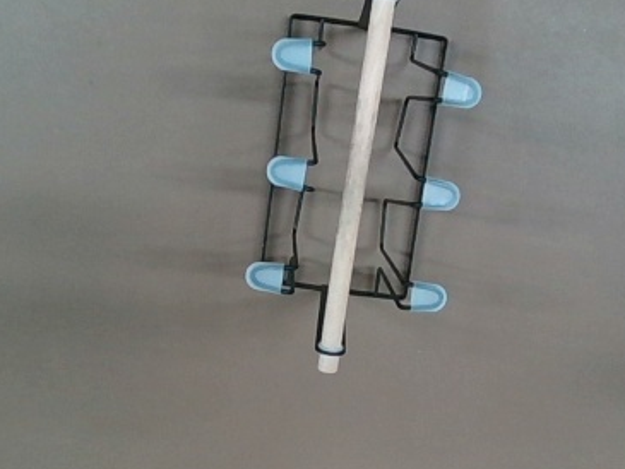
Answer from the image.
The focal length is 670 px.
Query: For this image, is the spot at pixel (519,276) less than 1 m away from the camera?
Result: Yep.
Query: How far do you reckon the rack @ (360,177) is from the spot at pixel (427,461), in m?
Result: Best guess: 0.314 m.
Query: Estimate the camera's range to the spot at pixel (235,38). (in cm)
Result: 56.0 cm, roughly.
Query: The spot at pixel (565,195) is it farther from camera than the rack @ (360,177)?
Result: Yep.
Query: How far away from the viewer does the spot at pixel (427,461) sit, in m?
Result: Looks like 0.622 m.
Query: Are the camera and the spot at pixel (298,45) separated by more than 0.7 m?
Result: Nope.
